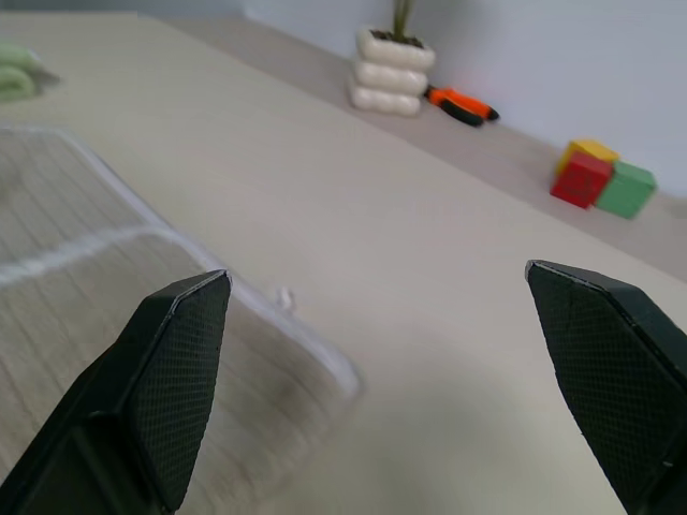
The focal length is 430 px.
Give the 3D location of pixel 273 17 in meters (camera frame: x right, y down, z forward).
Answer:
(-0.116, -0.425, 0.745)

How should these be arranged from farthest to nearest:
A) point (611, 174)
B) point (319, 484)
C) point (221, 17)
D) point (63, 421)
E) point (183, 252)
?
point (221, 17) > point (611, 174) > point (183, 252) > point (319, 484) > point (63, 421)

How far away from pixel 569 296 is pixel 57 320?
0.639 ft

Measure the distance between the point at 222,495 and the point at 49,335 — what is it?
0.327 ft

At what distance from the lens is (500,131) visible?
21.76 inches

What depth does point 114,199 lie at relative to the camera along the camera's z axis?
10.31 inches

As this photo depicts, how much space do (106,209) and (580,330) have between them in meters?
0.255

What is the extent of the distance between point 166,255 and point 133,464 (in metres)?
0.183

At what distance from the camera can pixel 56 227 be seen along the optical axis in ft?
0.754

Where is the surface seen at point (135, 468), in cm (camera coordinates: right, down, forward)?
(-2.9, 3.1, 6.1)

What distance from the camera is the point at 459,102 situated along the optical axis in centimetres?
54.8

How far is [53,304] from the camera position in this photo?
0.615ft

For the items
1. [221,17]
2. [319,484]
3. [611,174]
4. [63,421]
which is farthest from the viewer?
[221,17]

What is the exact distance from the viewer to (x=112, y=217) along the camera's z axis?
24.6cm

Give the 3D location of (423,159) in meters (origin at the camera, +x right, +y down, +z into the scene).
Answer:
(0.085, -0.098, 0.424)

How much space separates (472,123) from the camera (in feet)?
1.769

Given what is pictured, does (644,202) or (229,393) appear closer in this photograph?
(229,393)

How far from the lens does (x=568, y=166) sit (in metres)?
0.406

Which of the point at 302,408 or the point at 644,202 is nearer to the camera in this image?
the point at 302,408

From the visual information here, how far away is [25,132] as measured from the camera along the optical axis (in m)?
0.308

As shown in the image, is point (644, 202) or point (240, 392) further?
point (644, 202)

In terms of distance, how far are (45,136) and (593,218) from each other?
46.5 cm

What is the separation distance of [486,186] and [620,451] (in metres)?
0.360
